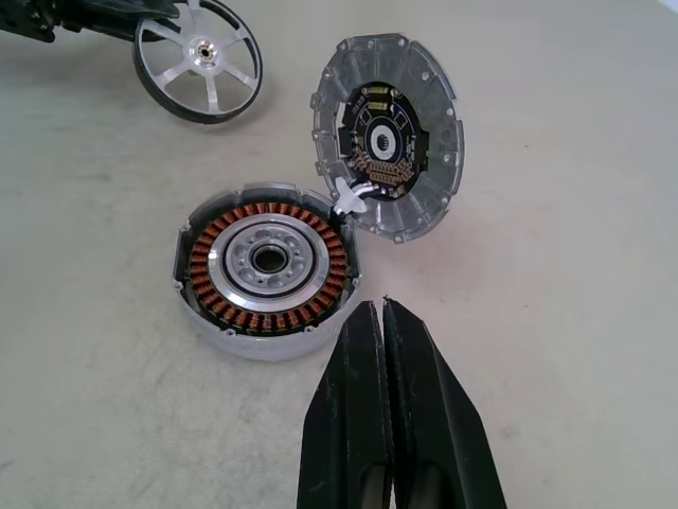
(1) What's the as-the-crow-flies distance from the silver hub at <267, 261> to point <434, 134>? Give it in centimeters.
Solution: Close to 9.7 centimeters.
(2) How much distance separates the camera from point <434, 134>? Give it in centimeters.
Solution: 16.4 centimeters.
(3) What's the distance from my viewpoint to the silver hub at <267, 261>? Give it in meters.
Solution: Maybe 0.205 meters.
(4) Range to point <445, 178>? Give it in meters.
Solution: Around 0.165 meters.
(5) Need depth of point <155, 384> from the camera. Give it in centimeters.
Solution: Roughly 18.5 centimeters from the viewpoint.
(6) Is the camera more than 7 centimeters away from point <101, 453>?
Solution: yes
